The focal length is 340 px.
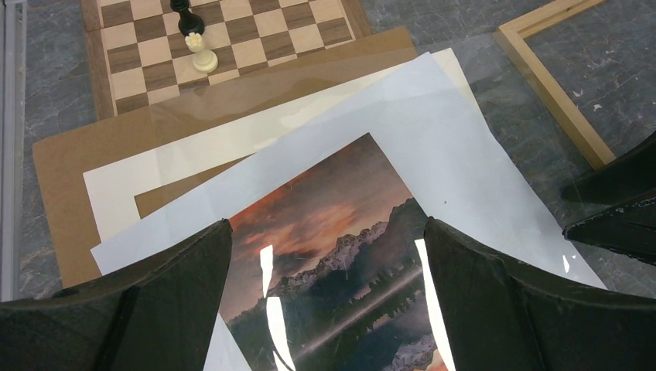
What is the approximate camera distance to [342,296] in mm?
292

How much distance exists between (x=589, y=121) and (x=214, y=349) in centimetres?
43.7

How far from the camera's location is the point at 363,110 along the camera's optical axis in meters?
0.328

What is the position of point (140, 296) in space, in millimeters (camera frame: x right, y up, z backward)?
(-45, -26, -78)

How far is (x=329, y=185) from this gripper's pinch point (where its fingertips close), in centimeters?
16.3

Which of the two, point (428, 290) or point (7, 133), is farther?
point (7, 133)

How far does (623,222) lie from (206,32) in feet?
1.330

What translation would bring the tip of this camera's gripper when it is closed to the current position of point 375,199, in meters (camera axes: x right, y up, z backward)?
(0.041, 0.006, -0.161)

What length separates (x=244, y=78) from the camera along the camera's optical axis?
33.2cm

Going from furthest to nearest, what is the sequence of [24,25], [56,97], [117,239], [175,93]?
1. [24,25]
2. [56,97]
3. [175,93]
4. [117,239]

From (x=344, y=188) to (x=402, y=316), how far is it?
12.3cm

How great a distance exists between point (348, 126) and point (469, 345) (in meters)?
0.246

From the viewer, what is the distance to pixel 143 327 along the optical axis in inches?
3.11

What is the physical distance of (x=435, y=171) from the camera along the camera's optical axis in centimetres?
31.9

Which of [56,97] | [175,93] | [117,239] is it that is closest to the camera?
[117,239]

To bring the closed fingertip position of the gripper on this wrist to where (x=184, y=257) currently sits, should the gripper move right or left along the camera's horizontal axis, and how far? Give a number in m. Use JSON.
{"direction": "left", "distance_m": 0.043}

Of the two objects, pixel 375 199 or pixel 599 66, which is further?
pixel 599 66

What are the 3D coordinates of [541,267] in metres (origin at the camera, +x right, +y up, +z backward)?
(0.192, -0.075, -0.306)

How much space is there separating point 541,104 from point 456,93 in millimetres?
107

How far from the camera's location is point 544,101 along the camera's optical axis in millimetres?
362

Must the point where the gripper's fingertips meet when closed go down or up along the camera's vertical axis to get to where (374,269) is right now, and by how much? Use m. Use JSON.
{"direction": "down", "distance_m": 0.055}

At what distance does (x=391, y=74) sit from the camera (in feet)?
1.106

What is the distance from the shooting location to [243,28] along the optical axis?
35.1cm

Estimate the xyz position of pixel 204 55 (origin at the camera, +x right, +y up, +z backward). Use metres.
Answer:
(-0.128, 0.131, -0.330)

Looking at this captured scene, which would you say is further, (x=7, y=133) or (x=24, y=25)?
(x=24, y=25)

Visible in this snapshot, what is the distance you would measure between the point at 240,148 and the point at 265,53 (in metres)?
0.106

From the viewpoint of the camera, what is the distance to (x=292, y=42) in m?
0.347
